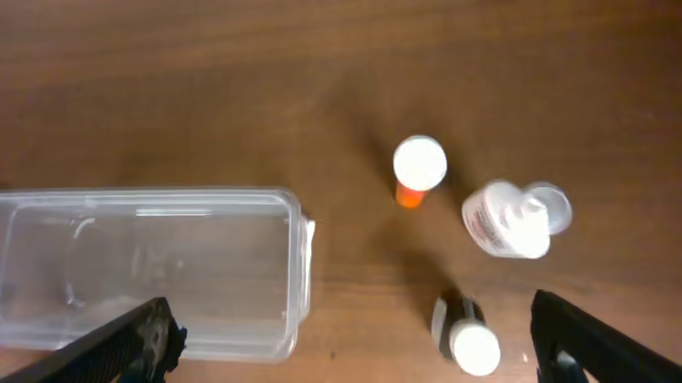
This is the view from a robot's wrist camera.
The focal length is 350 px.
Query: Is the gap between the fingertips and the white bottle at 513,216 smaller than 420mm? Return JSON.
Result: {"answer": true}
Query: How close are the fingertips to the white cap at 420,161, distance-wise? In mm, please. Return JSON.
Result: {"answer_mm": 151}
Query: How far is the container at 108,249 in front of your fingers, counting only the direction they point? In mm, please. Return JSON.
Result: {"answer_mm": 258}
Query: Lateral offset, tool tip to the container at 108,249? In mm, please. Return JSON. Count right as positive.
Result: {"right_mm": -267}
